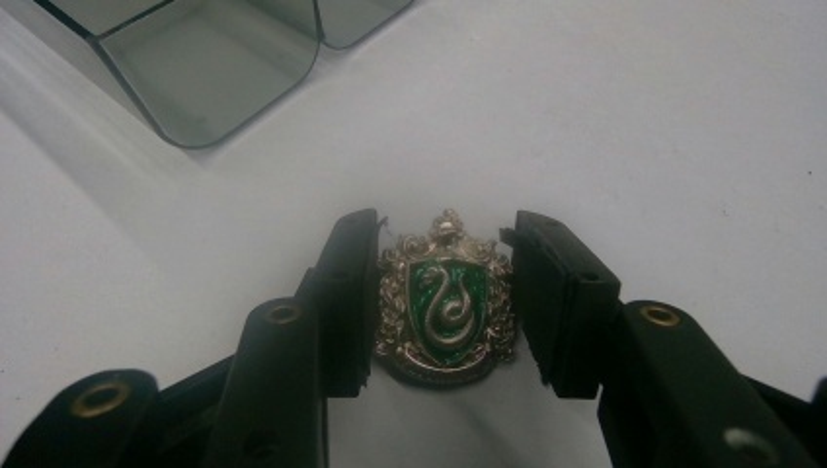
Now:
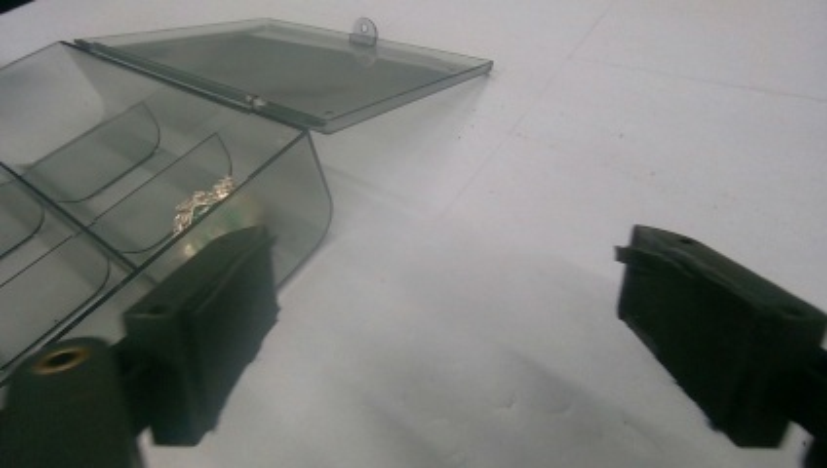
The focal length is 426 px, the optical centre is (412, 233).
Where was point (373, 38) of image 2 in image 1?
out of view
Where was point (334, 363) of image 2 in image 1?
[431, 90]
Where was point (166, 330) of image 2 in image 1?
on the gripper
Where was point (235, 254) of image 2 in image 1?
on the gripper
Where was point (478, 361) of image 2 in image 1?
[558, 102]
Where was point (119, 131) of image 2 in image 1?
out of view
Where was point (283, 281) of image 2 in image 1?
[377, 28]
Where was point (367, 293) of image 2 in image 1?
[458, 45]
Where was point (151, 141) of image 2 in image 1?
out of view
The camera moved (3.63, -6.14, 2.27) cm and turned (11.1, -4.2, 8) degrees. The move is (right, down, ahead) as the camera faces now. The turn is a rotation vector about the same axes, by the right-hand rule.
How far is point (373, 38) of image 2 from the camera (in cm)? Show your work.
In image 1: out of view, so can't triangulate
Depth ≈ 27.1 cm
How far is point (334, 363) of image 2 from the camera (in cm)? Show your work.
In image 1: (431, 90)
Lens distortion: small
Without the rotation = (431, 90) rotated by (-11.1, 4.2, -8) degrees = (447, 173)
Disparity in y = 173 - 363 = -190 px
Pixels from centre = 173 - 233 = -60 px
Depth = (focal length · move down - pixels from centre · move ahead) / disparity = (426 · (-6.14) - (-60) · 2.27) / (-190) = (-2615.64 - (-136.2)) / (-190) = -2479.44 / (-190) = 13.0 cm
